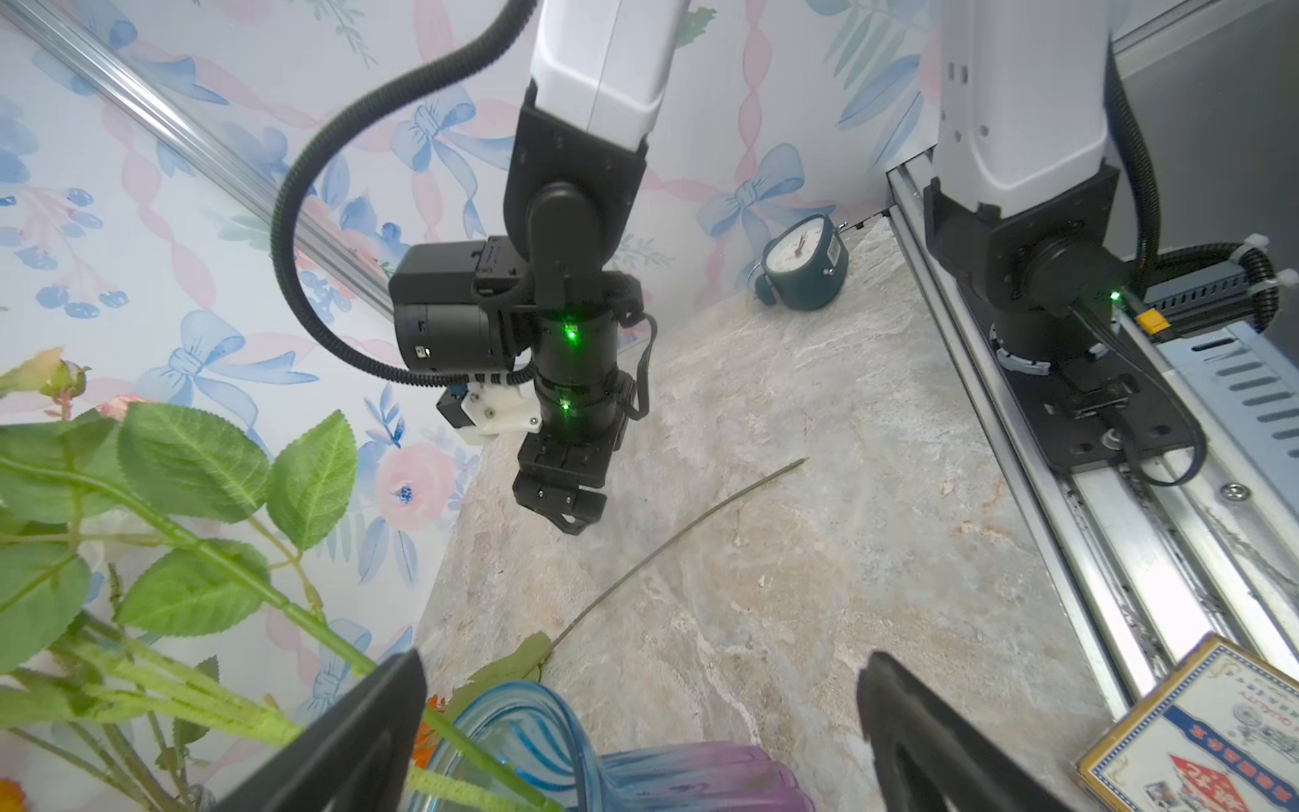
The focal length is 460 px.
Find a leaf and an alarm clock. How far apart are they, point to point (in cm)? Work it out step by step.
Leaf: pixel (196, 466), depth ≈ 17.3 cm
Alarm clock: pixel (805, 258), depth ≈ 48.1 cm
Gap in the image plane ≈ 38.4 cm
Depth gap = 48.1 − 17.3 = 30.8 cm
Distance = √(gap in the image plane² + depth gap²) = √(38.4² + 30.8²) = 49.2 cm
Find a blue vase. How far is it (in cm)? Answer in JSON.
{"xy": [516, 720], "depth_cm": 18.6}
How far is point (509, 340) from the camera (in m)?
0.259
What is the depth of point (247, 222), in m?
0.630
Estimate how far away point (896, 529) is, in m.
0.334
